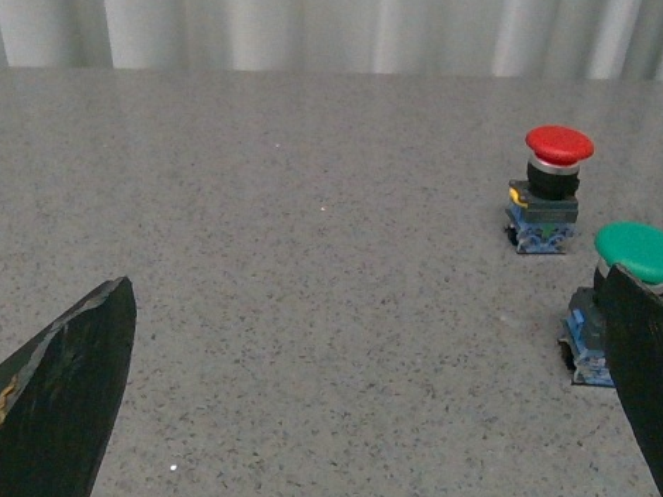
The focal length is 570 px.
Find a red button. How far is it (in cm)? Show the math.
Position in the image: (557, 146)
Opposite edges: (529, 146), (593, 146)
Size in the image = 593 - 529 = 64 px
Real size: about 3.6 cm
Distance = focal length * real size / size in the image = 570 * 3.6 / 64 = 32.1 cm
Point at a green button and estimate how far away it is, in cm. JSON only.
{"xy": [639, 247], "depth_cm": 24.6}
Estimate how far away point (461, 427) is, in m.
0.251
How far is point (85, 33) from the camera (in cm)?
68.9
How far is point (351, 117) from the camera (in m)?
0.547
